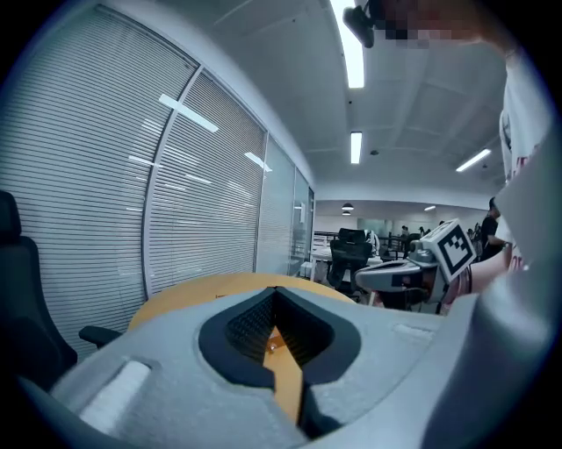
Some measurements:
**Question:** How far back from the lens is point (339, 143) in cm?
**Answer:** 310

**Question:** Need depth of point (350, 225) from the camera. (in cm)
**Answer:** 544

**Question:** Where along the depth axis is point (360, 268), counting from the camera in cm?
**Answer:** 152

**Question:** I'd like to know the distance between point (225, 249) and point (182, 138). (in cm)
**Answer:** 94

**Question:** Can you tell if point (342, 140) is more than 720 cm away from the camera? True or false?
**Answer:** false

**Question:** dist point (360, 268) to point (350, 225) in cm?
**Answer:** 444

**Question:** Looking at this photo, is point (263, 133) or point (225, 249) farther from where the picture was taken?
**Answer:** point (263, 133)

